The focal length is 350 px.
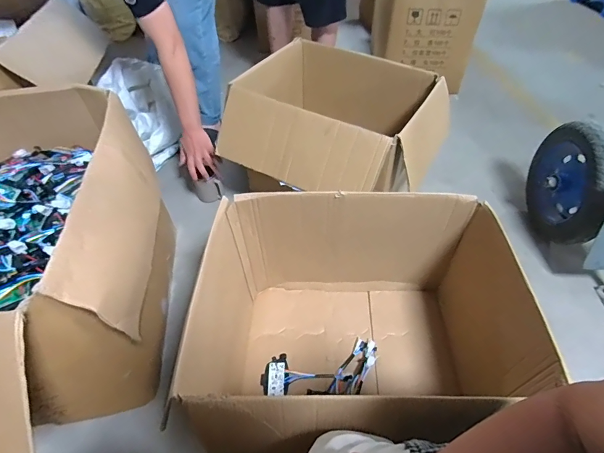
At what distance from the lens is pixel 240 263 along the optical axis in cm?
90.3

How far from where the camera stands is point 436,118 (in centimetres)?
112.8

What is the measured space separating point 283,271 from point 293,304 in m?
0.10

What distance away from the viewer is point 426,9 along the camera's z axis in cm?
149.3

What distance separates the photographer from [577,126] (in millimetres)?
973

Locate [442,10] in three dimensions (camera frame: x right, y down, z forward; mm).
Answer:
(619, -949, 1485)

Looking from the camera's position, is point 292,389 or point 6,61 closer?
point 292,389

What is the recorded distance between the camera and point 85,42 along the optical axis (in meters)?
1.28

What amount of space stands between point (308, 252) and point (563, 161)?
89.2cm

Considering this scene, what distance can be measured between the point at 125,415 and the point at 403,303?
74.1 cm

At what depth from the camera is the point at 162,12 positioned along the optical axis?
3.248 ft

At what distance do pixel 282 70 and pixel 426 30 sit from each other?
0.76 m

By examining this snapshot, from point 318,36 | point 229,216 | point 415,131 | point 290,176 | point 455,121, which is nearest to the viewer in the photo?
point 229,216

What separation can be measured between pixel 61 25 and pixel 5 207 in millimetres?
765

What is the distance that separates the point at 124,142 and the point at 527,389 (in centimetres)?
94.3

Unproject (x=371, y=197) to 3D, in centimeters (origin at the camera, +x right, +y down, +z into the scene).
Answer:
(16.0, -6.5, 78.2)

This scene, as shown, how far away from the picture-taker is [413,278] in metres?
1.00

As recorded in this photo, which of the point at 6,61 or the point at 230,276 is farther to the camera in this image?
the point at 6,61

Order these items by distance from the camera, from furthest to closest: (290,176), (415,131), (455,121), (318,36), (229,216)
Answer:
1. (455,121)
2. (318,36)
3. (415,131)
4. (290,176)
5. (229,216)

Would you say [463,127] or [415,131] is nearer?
[415,131]

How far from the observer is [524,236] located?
1.15 metres

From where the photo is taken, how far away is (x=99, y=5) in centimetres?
216.2

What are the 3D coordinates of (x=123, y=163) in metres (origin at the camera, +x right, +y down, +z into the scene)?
(-0.380, -0.136, 0.792)
